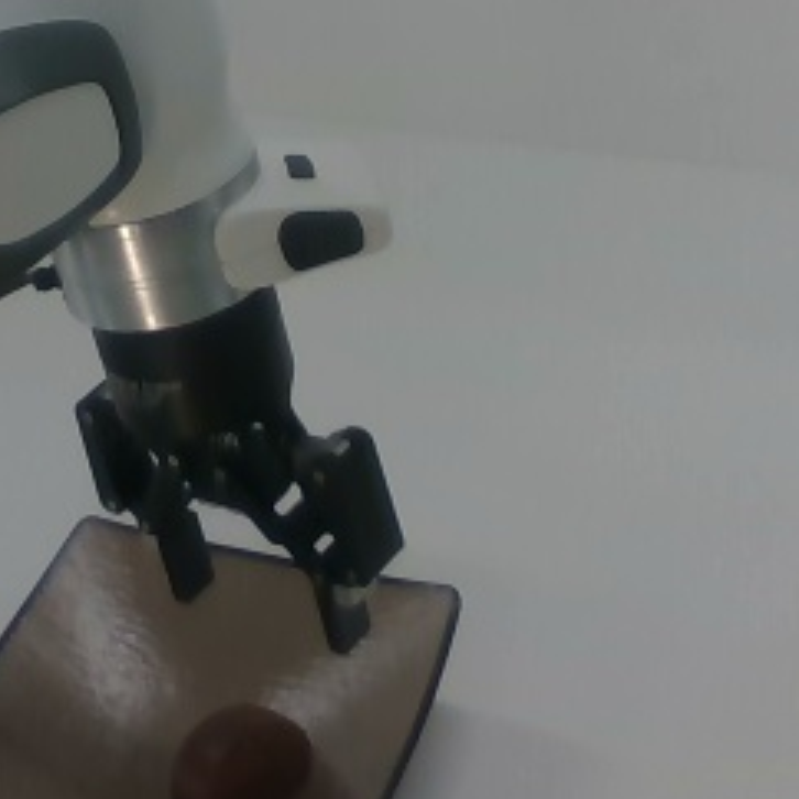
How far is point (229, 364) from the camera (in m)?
0.763
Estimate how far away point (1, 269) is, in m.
0.670
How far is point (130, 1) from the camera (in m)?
0.689
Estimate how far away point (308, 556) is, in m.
0.799
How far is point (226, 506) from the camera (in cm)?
82.0
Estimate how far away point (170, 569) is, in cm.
87.1
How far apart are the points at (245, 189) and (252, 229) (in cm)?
1.6
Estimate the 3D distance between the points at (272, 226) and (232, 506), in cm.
14.0
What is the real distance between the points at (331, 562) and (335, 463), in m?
0.056
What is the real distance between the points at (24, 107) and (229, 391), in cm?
17.0
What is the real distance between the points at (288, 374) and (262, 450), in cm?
3.1
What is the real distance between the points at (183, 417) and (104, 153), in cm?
13.8
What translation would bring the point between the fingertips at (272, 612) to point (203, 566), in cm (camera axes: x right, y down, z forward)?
-2.9, -1.5, 2.5
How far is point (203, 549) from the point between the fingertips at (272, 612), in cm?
4.4
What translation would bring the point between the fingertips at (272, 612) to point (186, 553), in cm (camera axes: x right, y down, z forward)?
-3.6, -2.3, 1.5
